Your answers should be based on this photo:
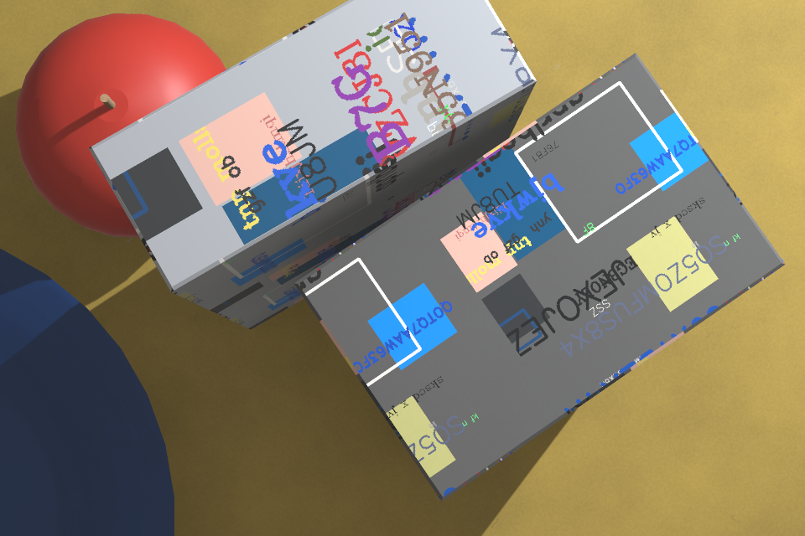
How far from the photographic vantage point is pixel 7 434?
475 millimetres

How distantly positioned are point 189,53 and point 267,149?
0.466 feet

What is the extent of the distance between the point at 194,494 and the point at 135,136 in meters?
0.203

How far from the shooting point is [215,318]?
483 mm

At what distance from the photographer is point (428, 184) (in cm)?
37.5

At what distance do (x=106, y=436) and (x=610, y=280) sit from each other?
0.207 meters

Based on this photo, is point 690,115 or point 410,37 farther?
point 690,115

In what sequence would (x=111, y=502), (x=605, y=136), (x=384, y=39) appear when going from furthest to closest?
(x=111, y=502) > (x=605, y=136) > (x=384, y=39)

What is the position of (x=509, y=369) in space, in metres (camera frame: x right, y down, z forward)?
(0.024, 0.023, 0.323)

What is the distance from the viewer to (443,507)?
479 mm

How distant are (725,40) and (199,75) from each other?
0.610 feet

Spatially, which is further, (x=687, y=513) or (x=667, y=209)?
(x=687, y=513)

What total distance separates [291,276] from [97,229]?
8.1 centimetres

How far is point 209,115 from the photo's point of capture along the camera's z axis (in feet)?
1.002

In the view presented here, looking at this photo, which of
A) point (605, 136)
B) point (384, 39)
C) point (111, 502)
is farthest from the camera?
point (111, 502)

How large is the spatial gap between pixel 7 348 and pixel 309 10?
0.154 meters

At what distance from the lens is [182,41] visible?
1.436 ft

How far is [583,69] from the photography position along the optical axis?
49.2 centimetres

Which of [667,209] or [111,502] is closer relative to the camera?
[667,209]

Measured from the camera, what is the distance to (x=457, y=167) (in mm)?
375

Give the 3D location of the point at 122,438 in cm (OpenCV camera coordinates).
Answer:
(-9.1, 5.5, 46.1)

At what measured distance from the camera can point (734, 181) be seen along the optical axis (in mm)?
490

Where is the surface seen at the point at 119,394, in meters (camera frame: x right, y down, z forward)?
(-0.092, 0.041, 0.459)
